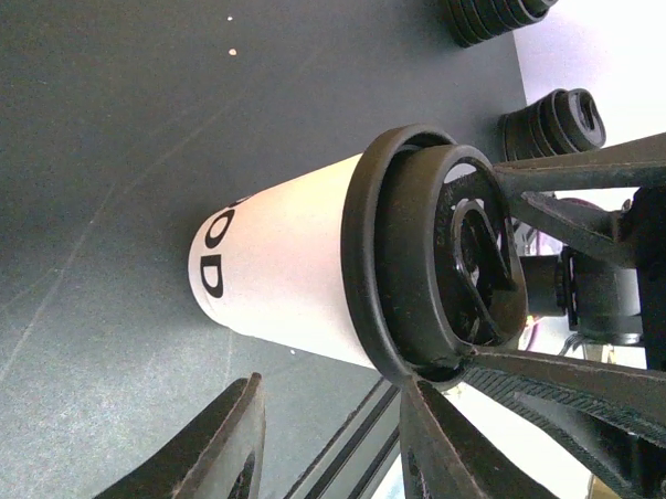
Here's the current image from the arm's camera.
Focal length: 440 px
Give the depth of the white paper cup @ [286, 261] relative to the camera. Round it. About 14 cm
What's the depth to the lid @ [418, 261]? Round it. About 11 cm
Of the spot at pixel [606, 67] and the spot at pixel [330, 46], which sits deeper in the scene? The spot at pixel [606, 67]
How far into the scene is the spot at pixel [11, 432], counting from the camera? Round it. About 14 cm
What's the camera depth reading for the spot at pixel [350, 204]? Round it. About 12 cm
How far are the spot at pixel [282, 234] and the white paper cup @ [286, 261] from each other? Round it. About 1 cm
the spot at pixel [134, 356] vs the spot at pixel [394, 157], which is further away The spot at pixel [134, 356]
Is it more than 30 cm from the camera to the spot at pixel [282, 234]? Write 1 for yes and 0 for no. 0
